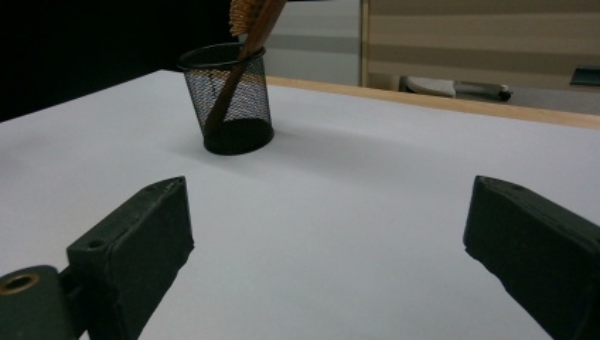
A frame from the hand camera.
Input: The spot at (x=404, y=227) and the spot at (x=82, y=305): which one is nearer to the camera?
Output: spot at (x=82, y=305)
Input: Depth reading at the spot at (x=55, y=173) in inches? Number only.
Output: 13.0
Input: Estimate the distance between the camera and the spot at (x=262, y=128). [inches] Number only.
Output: 13.0
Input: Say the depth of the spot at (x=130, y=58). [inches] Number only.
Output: 55.4
